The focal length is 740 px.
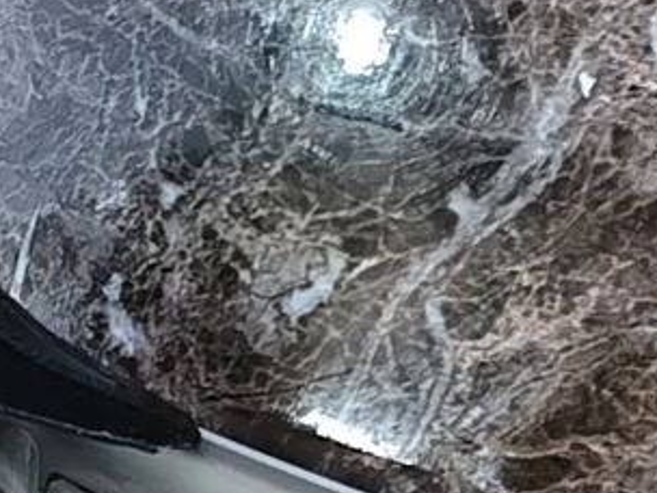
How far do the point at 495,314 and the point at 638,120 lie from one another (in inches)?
1.48

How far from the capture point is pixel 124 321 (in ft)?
0.50

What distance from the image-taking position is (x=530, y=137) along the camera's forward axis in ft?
0.37

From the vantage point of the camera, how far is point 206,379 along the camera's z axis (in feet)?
0.47

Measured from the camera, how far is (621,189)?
0.11 m

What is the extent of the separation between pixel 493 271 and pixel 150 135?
0.08m

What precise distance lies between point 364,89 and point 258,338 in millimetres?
49

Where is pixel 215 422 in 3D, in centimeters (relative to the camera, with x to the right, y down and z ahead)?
(-2.2, 3.4, 14.1)

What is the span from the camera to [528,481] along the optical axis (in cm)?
11.2

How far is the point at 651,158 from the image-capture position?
104mm

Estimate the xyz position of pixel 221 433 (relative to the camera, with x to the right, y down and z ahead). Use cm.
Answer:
(-2.1, 3.6, 14.0)

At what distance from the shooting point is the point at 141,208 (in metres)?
0.15

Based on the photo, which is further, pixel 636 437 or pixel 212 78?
pixel 212 78

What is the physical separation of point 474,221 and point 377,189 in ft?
0.06

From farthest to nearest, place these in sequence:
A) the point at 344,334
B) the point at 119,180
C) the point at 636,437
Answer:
the point at 119,180
the point at 344,334
the point at 636,437

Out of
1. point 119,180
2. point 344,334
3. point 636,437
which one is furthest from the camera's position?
point 119,180

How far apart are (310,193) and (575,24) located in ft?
0.18

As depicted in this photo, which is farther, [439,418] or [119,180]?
[119,180]

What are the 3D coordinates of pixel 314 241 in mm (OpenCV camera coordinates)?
(-2, -1, 131)

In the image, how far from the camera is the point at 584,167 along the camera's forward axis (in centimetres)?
10.8

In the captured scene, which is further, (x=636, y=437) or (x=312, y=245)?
(x=312, y=245)

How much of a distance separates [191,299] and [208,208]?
0.02m

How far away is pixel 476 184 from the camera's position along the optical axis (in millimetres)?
117
